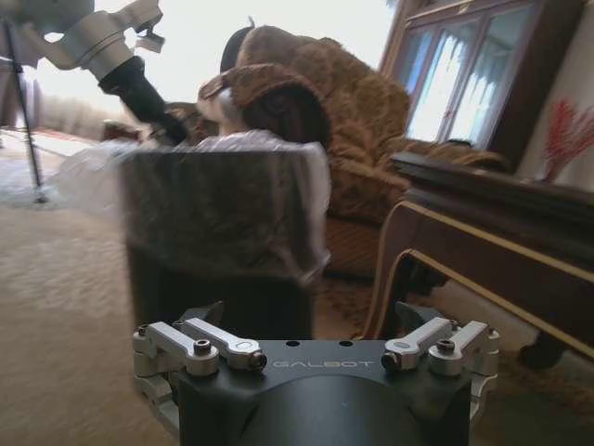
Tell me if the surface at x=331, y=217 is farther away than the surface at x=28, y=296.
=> yep
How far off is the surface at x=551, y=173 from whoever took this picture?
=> 2.38 m
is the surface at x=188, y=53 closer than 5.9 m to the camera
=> yep
